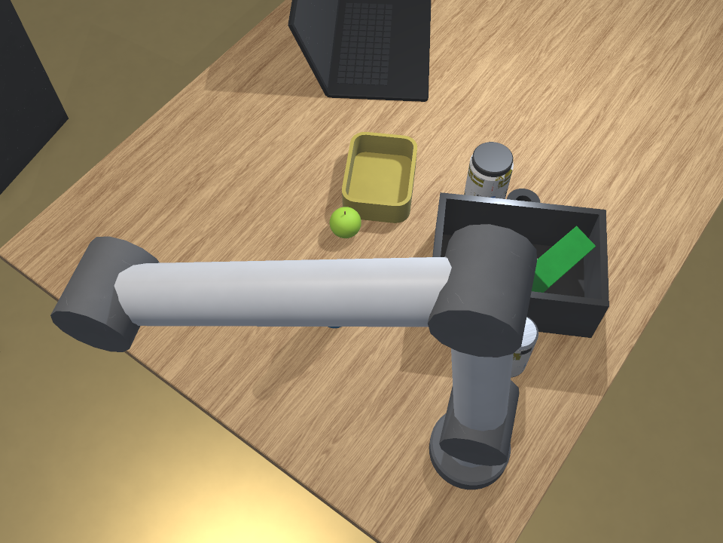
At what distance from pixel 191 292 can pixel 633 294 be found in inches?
34.98

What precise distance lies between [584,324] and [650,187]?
1.283ft

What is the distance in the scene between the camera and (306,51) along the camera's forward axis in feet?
5.16

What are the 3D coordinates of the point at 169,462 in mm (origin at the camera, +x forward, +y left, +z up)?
(1977, 497, -495)

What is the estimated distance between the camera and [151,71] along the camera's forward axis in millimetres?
2700

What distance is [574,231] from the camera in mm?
1356

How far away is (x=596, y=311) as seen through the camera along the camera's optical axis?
1294 mm

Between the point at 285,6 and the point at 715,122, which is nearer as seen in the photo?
the point at 715,122

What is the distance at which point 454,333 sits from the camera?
81.6 centimetres

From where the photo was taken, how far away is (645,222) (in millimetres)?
1508

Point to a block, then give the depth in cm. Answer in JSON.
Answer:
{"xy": [560, 259], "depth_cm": 133.3}

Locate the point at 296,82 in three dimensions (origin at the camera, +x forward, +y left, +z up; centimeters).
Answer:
(171.0, 14.6, 42.3)

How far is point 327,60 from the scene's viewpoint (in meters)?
1.69

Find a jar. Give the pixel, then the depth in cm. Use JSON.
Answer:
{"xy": [489, 171], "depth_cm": 138.8}

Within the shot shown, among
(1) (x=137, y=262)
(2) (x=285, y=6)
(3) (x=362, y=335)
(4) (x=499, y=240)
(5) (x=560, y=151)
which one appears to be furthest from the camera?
(2) (x=285, y=6)

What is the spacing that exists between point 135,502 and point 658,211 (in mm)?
1418

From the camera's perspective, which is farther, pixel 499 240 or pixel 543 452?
pixel 543 452

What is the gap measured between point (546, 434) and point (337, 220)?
21.34 inches

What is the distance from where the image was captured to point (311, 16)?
5.338 ft
